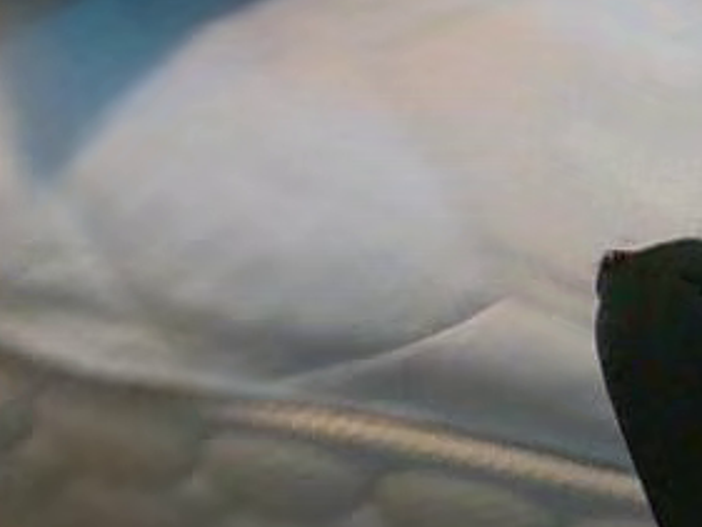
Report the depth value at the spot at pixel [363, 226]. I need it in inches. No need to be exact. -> ~13 inches
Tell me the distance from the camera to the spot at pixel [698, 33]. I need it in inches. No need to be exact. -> ~14 inches
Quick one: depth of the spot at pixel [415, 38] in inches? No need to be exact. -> ~13 inches
